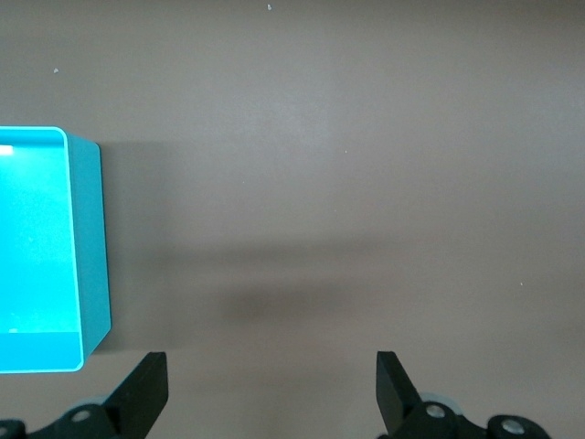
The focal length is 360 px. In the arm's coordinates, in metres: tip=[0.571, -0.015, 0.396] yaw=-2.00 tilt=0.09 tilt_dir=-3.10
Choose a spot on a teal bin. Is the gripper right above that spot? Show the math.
Teal bin: at (92, 247)
Spot straight below the gripper: (278, 222)
Error right in the picture ≈ -0.264 m
Error up in the picture ≈ -0.022 m
Picture right, in the arm's axes = (cos(yaw), sin(yaw)) = (cos(-2.00), sin(-2.00)) = (-0.416, -0.909)
Picture up, in the arm's axes = (-sin(yaw), cos(yaw)) = (0.909, -0.416)
Move = error right × picture right + error up × picture up = -0.264 × (-0.416, -0.909) + (-0.022) × (0.909, -0.416) = (0.090, 0.249) m
New position = tip + move = (0.571, -0.015) + (0.090, 0.249) = (0.661, 0.234) m
Length of the move = √(0.090² + 0.249²) = 0.265 m
Lined up (within 0.02 m)? 0.265 ≥ 0.02, so no
